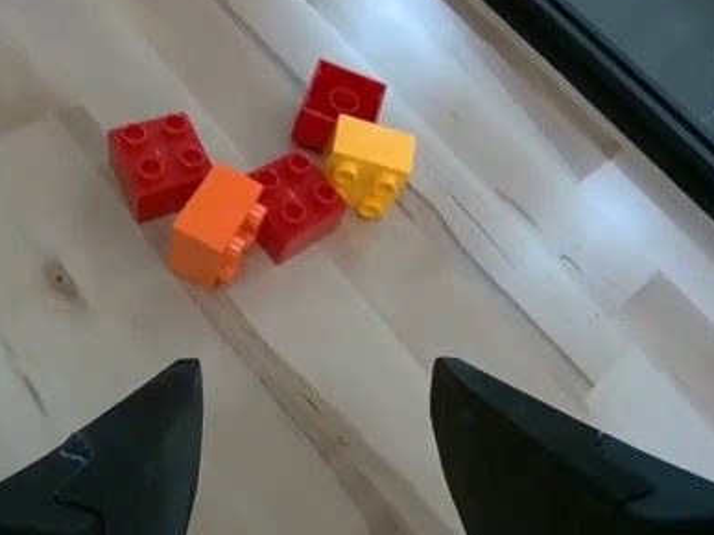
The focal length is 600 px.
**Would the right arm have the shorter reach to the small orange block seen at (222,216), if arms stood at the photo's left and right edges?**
no

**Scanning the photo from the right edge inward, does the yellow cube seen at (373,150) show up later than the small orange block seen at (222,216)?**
no

